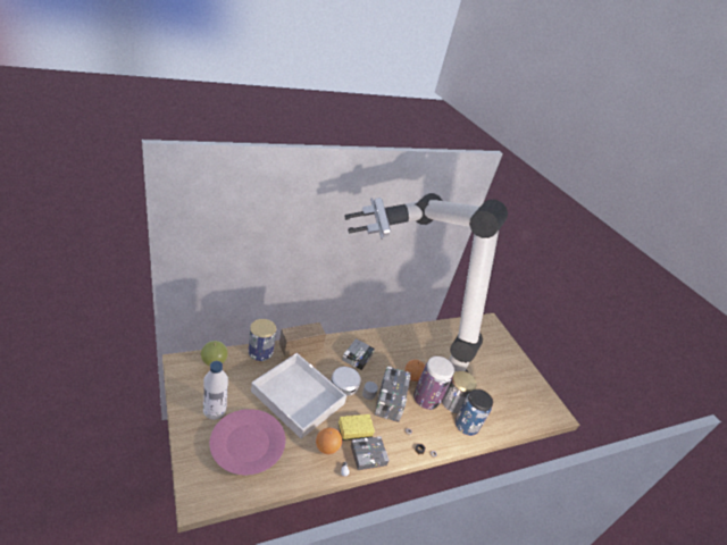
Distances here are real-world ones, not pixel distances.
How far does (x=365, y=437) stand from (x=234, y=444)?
34.0 centimetres

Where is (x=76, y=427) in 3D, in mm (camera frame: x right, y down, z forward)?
(-1129, 610, 1970)

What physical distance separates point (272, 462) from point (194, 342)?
77.6 centimetres

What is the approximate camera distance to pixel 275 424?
130.8cm

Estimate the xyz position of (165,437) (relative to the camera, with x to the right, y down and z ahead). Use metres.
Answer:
(-0.797, 0.664, 2.012)

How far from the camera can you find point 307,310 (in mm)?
1955

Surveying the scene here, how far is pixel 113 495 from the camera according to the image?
179.9 cm

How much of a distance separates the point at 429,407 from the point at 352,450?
10.87 inches

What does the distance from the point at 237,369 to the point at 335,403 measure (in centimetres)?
30.4

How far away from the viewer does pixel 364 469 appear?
1.27m

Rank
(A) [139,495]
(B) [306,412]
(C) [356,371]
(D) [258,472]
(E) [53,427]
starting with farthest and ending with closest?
(E) [53,427] > (A) [139,495] > (C) [356,371] > (B) [306,412] > (D) [258,472]

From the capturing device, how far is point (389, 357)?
1.60m

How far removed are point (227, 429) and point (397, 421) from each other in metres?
0.46

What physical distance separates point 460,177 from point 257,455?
3.761 ft

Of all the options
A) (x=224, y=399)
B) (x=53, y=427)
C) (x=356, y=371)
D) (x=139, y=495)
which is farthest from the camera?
(x=53, y=427)

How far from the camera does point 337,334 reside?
1631 millimetres

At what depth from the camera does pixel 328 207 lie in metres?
1.67

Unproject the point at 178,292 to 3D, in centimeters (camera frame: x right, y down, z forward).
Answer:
(-62.0, 6.7, 168.1)

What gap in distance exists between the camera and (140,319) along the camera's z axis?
246.6 centimetres

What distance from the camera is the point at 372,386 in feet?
4.74

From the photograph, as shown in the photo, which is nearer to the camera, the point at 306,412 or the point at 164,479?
the point at 306,412

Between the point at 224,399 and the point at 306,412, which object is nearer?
the point at 224,399
